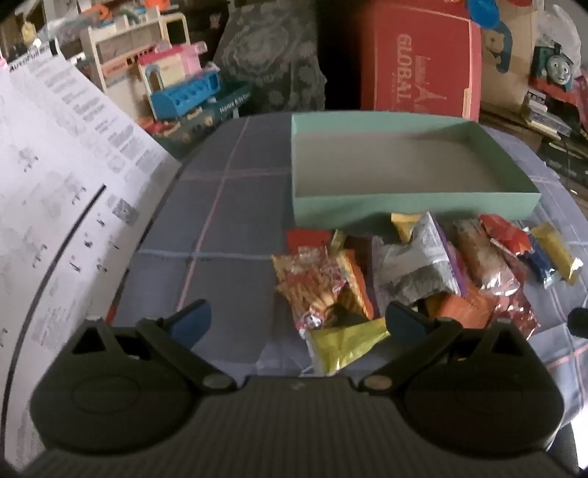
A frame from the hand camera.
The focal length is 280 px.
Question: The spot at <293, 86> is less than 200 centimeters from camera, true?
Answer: yep

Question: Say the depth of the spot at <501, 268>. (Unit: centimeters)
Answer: Close to 23.3 centimeters.

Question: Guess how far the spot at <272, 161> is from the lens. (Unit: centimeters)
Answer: It's roughly 45.4 centimeters from the lens.

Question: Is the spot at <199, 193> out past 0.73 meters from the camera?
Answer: nope

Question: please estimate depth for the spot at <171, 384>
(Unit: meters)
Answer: 0.054 meters.

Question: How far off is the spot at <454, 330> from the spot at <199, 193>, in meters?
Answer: Roughly 0.406 meters.

